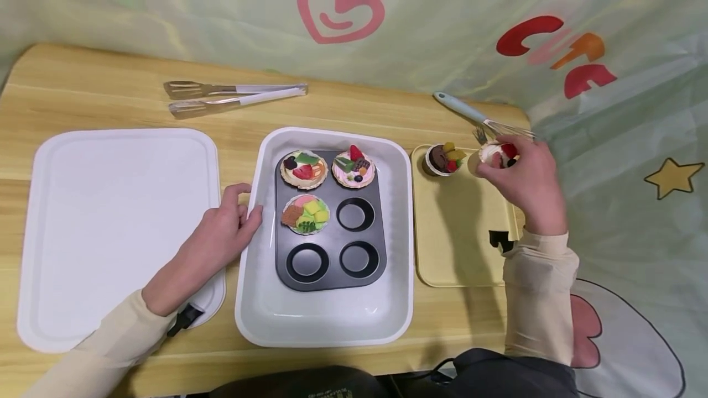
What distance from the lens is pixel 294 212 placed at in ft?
1.282

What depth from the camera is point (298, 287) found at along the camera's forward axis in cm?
39.7

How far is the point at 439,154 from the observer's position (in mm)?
472

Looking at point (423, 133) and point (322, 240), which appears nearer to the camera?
point (322, 240)

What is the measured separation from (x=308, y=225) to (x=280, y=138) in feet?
0.562

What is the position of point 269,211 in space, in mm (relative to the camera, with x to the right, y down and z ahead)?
(-134, 23, 433)

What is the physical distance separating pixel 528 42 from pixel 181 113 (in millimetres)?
594

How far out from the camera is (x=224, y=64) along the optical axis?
18.94 inches

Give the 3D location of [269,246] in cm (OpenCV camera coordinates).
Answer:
(-12.8, 8.6, 41.8)

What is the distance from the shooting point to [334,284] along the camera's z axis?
0.406 m

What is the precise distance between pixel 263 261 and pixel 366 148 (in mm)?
275

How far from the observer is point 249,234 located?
1.133 feet

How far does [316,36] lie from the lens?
40.7 cm

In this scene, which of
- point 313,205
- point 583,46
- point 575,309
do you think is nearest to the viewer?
point 313,205

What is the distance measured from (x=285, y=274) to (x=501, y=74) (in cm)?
57.9

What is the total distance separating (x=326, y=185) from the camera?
0.439 meters

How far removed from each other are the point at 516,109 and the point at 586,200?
0.931 ft

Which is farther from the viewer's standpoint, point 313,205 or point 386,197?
point 386,197

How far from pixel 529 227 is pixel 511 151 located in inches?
5.54

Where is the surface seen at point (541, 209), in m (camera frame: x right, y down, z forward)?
(0.226, 0.014, 0.306)

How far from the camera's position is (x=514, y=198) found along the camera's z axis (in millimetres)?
325

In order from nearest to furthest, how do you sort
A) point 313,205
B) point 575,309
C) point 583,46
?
point 313,205 < point 583,46 < point 575,309

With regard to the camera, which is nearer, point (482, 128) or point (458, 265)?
point (458, 265)
